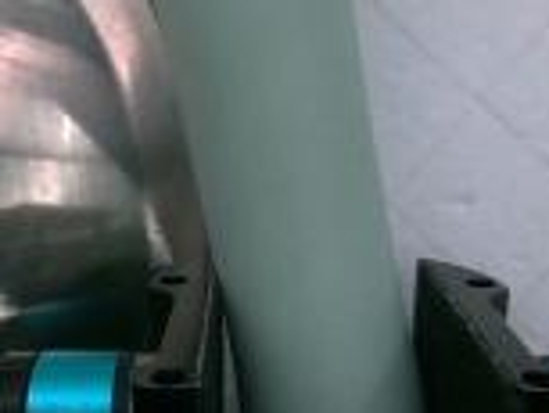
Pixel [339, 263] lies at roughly 8.5cm from the camera.
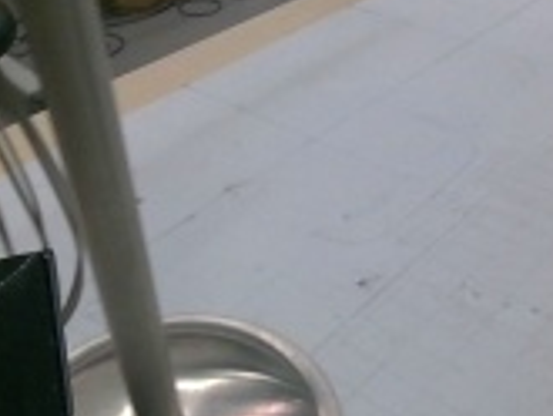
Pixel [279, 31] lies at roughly 65.4cm from the camera.
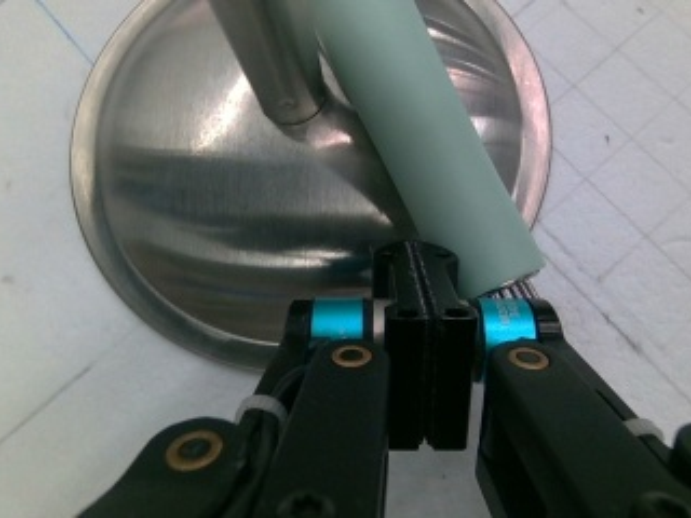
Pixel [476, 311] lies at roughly 7.5cm from the camera.
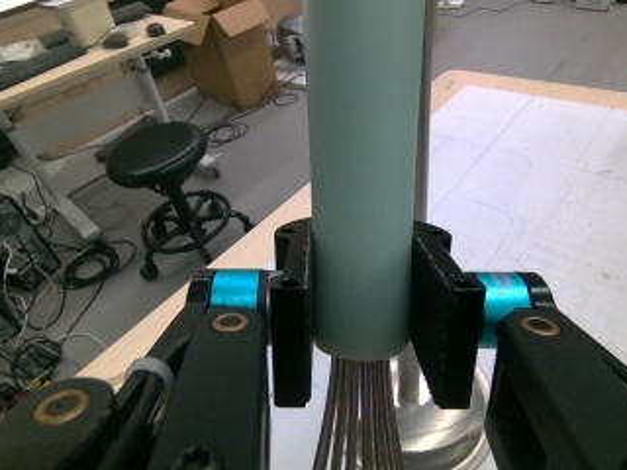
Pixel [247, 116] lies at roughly 231.3cm from the camera.
